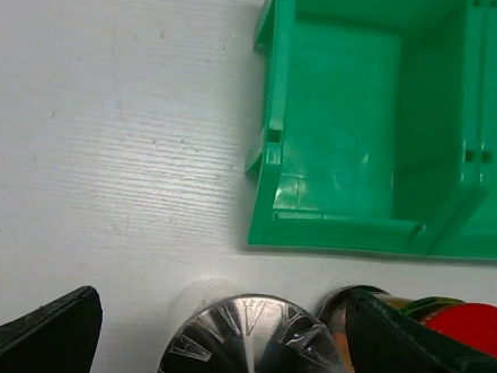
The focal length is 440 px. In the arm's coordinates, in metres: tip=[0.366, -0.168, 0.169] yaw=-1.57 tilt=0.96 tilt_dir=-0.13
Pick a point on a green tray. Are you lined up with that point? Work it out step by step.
Green tray: at (434, 103)
Spot straight below the gripper: (219, 298)
Offset right in the image ≈ 0.146 m
Offset up in the image ≈ 0.116 m
Image right, in the arm's axes = (cos(yaw), sin(yaw)) = (cos(-1.57), sin(-1.57)) = (0.001, -1.000)
Image up, in the arm's axes = (-sin(yaw), cos(yaw)) = (1.000, 0.001)
Move = offset right × image right + offset up × image up = 0.146 × (0.001, -1.000) + 0.116 × (1.000, 0.001) = (0.116, -0.146) m
New position = tip + move = (0.366, -0.168) + (0.116, -0.146) = (0.482, -0.314) m
Distance to move = √(0.116² + (-0.146)²) = 0.186 m
Lined up (within 0.02 m)? 0.186 ≥ 0.02, so no
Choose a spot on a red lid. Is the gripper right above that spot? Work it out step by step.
Red lid: at (495, 331)
Spot straight below the gripper: (219, 298)
Offset right in the image ≈ 0.118 m
Offset up in the image ≈ -0.015 m
Image right, in the arm's axes = (cos(yaw), sin(yaw)) = (cos(-1.57), sin(-1.57)) = (0.001, -1.000)
Image up, in the arm's axes = (-sin(yaw), cos(yaw)) = (1.000, 0.001)
Move = offset right × image right + offset up × image up = 0.118 × (0.001, -1.000) + (-0.015) × (1.000, 0.001) = (-0.015, -0.118) m
New position = tip + move = (0.366, -0.168) + (-0.015, -0.118) = (0.351, -0.286) m
Distance to move = √((-0.015)² + (-0.118)²) = 0.119 m
Lined up (within 0.02 m)? 0.119 ≥ 0.02, so no
